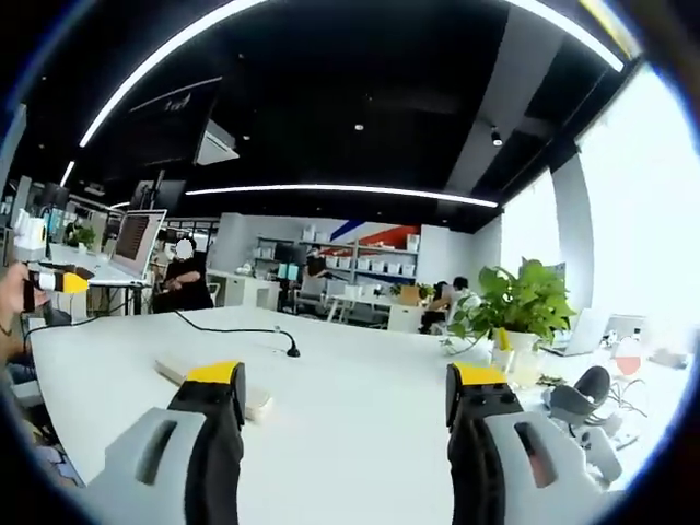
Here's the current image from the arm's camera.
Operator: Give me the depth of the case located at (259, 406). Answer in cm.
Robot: 27.0 cm
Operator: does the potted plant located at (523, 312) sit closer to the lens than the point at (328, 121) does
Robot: Yes
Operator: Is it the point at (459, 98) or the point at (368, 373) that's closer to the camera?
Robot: The point at (368, 373)
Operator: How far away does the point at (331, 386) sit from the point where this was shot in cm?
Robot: 43.2 cm
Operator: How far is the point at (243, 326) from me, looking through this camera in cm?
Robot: 77.6 cm
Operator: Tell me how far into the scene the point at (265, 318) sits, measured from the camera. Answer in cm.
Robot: 98.4 cm
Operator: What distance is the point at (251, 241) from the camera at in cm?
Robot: 541.3 cm
